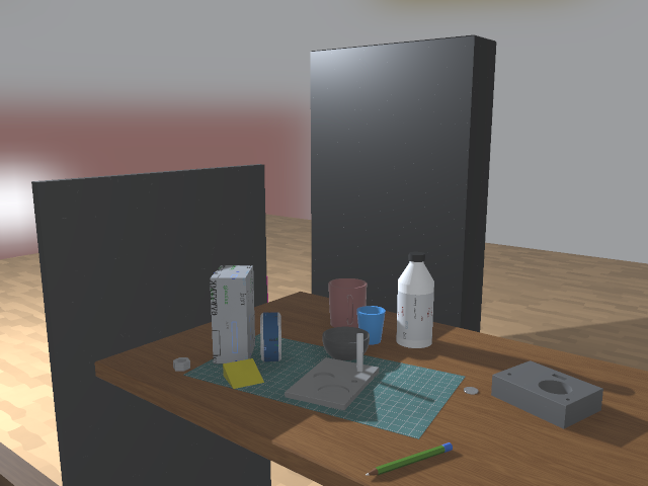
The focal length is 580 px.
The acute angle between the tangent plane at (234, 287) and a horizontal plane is 90°.
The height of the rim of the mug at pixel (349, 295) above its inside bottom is 83 mm.
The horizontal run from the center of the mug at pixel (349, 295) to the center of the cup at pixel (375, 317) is 104 mm.
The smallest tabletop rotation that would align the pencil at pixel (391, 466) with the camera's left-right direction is 29°.
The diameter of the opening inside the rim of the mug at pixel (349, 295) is 72 mm.
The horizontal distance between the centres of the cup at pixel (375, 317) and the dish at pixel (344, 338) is 83 mm.
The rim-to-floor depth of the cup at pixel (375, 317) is 58 mm.
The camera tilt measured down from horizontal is 12°.
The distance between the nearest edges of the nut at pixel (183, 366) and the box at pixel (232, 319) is 39 mm.
